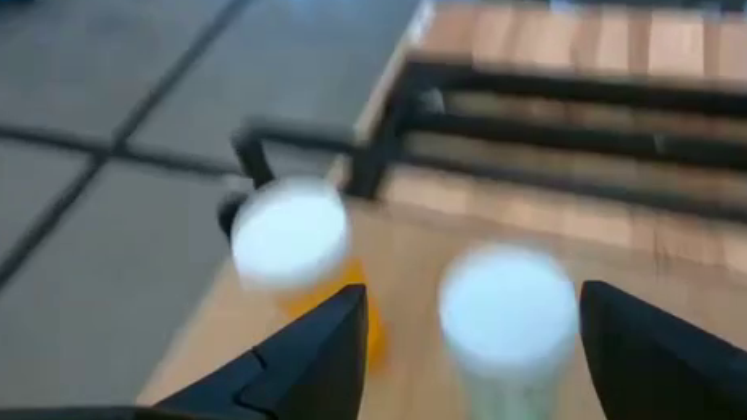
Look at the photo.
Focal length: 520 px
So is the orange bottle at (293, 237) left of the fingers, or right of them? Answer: It's left for the orange bottle at (293, 237).
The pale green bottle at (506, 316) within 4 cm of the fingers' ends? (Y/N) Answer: Y.
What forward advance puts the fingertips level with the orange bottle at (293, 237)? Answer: 6 mm more.
